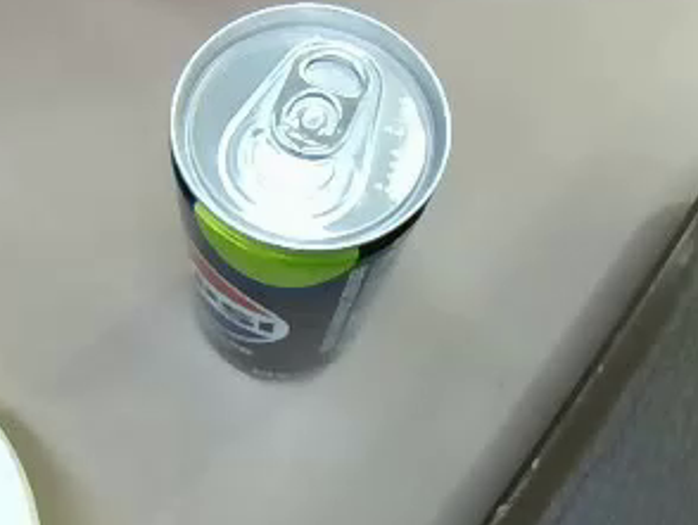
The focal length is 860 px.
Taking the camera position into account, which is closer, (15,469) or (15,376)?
(15,469)

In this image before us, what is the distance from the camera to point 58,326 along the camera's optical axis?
25.0 centimetres

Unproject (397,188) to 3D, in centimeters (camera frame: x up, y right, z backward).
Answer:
(1.3, 0.9, -15.3)

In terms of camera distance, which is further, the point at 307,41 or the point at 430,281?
the point at 430,281

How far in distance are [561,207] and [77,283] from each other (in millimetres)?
156

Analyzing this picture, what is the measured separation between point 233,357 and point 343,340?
3.4 cm

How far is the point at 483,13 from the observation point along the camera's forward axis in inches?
11.87

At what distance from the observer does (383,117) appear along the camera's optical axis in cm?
15.7

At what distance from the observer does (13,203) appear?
261 millimetres

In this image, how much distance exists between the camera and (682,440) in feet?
0.842

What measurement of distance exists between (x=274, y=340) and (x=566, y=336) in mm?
105

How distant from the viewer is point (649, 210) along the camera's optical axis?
28.3 cm

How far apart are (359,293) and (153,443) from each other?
0.096 metres

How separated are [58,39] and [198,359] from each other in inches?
4.90

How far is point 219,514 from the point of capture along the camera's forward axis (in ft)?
0.778

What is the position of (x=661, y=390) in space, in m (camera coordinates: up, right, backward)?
(-0.039, 0.100, -0.261)

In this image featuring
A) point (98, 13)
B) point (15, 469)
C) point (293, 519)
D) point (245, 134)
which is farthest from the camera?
point (98, 13)

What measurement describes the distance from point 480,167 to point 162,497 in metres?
0.145

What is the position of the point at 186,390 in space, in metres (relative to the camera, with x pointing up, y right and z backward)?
(-0.037, -0.048, -0.248)

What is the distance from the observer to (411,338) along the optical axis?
26.0cm

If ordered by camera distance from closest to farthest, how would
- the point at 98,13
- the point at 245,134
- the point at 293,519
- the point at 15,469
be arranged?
the point at 245,134
the point at 15,469
the point at 293,519
the point at 98,13

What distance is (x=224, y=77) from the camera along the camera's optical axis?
0.509 feet

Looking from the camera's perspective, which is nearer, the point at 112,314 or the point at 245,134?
the point at 245,134
